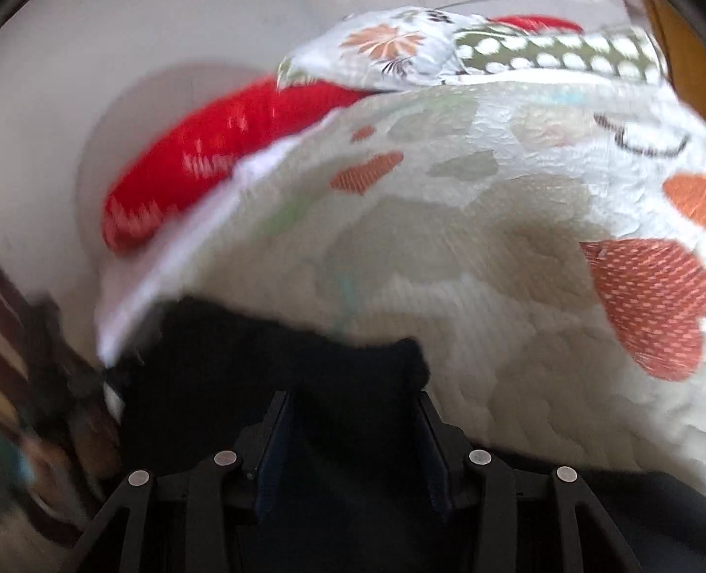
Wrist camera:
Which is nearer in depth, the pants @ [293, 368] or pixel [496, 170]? That would be the pants @ [293, 368].
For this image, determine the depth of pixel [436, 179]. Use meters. Pixel [436, 179] sits about 0.248 m away.
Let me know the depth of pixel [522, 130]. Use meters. I'd estimate 0.243 m.
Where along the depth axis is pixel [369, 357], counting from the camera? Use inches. About 5.2 in from the camera.
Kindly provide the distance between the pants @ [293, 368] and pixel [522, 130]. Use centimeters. I get 30.2 cm.
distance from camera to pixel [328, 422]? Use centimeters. It's about 12.1 cm away.
